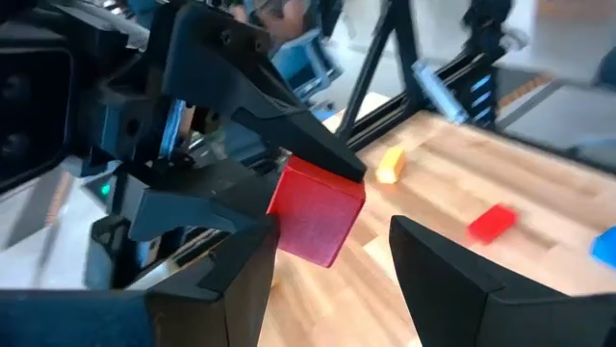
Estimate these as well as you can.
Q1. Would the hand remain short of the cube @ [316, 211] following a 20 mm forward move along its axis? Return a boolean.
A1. false

